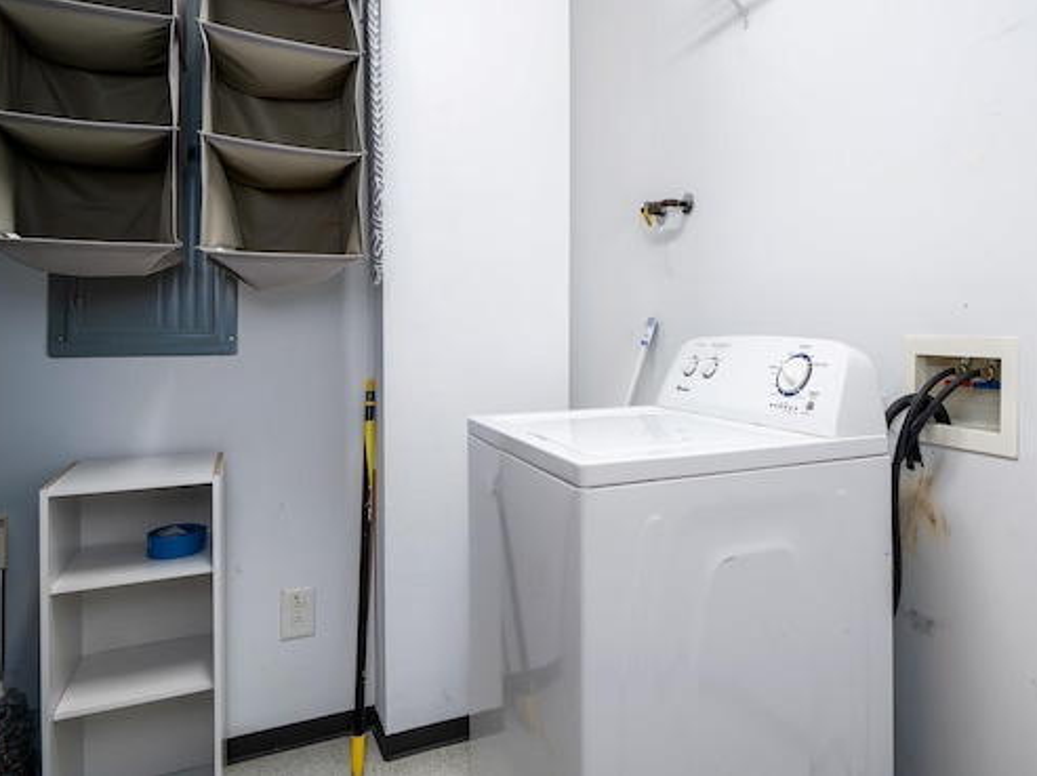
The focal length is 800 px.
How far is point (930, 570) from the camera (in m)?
1.466
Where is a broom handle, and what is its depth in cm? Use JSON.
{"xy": [1, 600], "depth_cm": 197.4}
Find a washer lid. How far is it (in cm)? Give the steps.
Location: (655, 444)
Edge pixels: (470, 432), (882, 453)
Apparent span = sqrt((882 - 470)**2 + (453 - 432)**2) = 413 px
True span ~ 68.7 cm
Distance = focal length * true span / apparent span = 800 * 68.7 / 413 = 133.1 cm
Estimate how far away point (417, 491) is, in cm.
233.3
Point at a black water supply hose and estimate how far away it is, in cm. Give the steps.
Location: (913, 453)
Edge pixels: (895, 610), (934, 373)
Apparent span = sqrt((934 - 895)**2 + (610 - 373)**2) = 240 px
True span ~ 42.2 cm
Distance = focal length * true span / apparent span = 800 * 42.2 / 240 = 140.7 cm
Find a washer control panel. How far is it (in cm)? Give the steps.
Location: (777, 383)
Edge pixels: (667, 371), (880, 396)
Apparent span = sqrt((880 - 667)**2 + (396 - 371)**2) = 214 px
True span ~ 40.3 cm
Distance = focal length * true span / apparent span = 800 * 40.3 / 214 = 150.7 cm
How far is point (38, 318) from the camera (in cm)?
209.1
